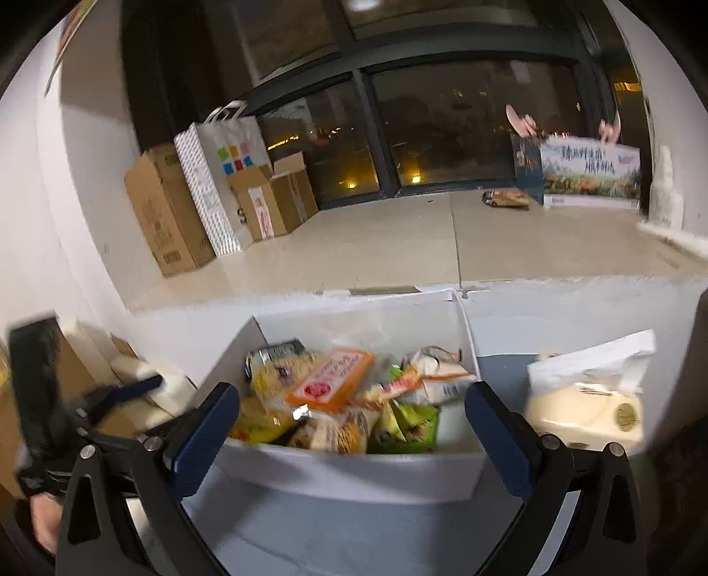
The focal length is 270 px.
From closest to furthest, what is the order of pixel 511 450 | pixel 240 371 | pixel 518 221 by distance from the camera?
1. pixel 511 450
2. pixel 240 371
3. pixel 518 221

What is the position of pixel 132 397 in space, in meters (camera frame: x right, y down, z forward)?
(-0.196, 0.083, 0.178)

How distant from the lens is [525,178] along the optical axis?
51.0cm

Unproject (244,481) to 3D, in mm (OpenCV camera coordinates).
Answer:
(-130, 218, 269)

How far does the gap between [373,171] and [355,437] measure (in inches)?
29.88

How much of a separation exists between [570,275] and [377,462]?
293 mm

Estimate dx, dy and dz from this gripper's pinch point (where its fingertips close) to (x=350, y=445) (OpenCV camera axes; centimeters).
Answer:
(0.0, 8.0, 7.9)

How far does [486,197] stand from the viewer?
20.52 inches

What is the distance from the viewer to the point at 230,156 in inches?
25.57

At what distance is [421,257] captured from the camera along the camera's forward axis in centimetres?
37.3

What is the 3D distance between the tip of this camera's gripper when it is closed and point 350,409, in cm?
11.8

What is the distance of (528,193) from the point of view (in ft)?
1.699

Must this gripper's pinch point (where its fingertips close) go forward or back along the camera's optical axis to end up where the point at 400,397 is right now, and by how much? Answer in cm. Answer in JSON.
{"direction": "forward", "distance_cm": 8.8}

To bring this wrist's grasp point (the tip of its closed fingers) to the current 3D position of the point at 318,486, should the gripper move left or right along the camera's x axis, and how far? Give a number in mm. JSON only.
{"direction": "left", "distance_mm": 30}

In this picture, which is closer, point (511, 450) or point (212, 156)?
point (511, 450)

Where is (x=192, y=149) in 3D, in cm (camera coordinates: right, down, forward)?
(-41.4, -41.2, 54.3)

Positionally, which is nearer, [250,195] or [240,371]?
[240,371]

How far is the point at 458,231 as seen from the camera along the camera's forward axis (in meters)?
0.424

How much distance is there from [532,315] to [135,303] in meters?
0.956

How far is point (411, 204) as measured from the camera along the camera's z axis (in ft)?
2.092

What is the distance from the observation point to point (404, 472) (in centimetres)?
16.1

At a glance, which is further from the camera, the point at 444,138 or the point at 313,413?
the point at 444,138

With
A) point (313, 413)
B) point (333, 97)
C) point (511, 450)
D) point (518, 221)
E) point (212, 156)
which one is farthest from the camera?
point (333, 97)

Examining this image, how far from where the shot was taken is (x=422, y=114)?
2.005 ft

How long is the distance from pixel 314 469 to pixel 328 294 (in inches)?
8.87

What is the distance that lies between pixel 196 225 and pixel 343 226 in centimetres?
42.5

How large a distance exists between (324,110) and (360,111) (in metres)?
0.116
